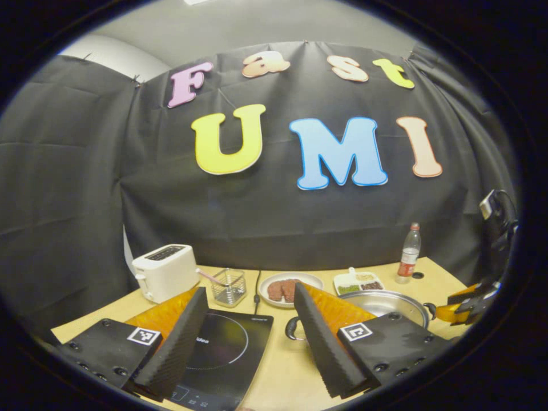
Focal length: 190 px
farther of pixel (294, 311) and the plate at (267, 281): plate at (267, 281)
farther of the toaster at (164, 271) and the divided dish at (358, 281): divided dish
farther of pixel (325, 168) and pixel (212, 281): pixel (325, 168)
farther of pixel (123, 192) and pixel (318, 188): pixel (123, 192)
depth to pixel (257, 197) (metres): 0.72
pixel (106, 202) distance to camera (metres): 0.68
